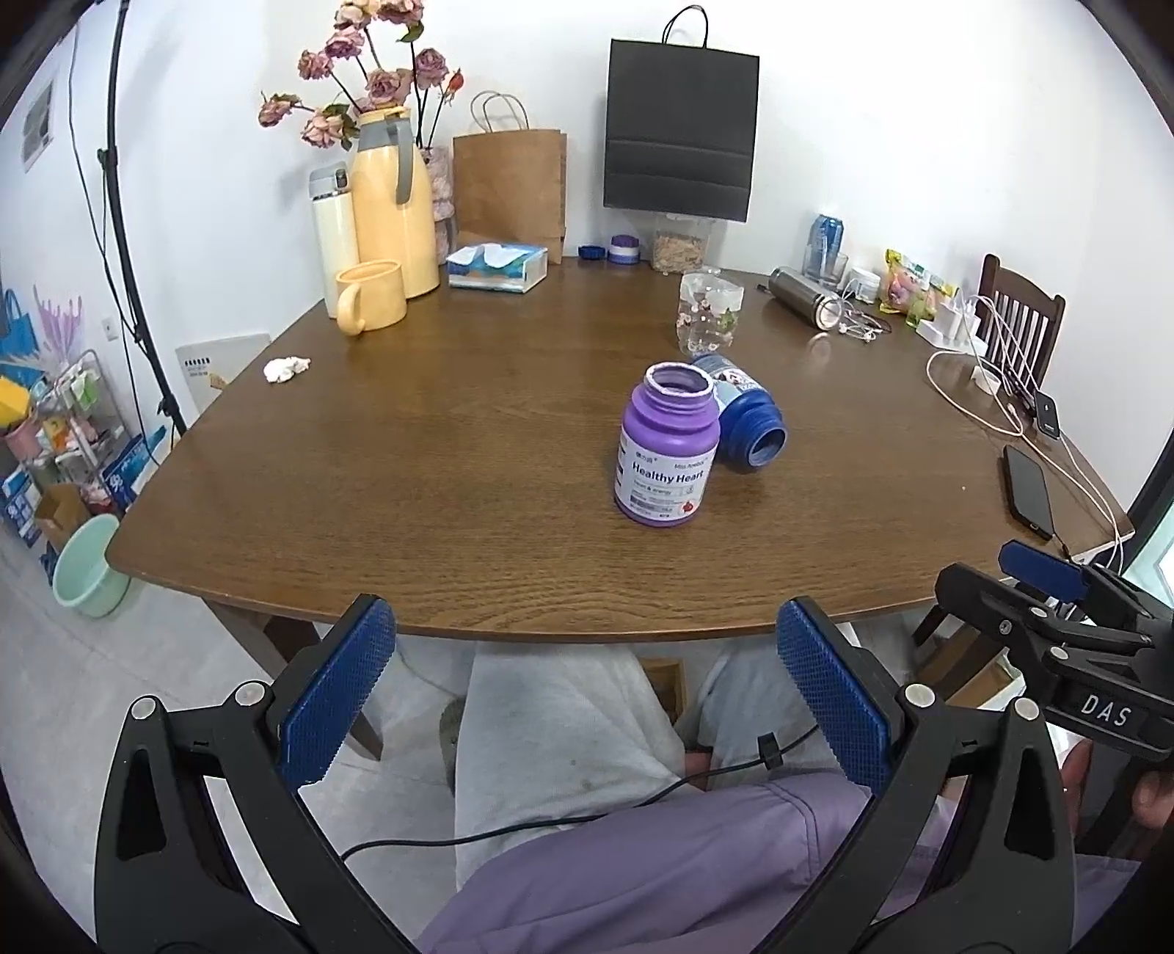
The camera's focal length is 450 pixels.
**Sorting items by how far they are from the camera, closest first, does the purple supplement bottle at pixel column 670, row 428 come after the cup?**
No.

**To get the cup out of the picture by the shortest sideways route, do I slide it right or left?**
Left.

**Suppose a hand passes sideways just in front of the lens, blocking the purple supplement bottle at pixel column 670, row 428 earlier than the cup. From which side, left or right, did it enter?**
Right.

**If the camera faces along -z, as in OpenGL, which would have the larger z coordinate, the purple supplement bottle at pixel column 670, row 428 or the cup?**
The purple supplement bottle.

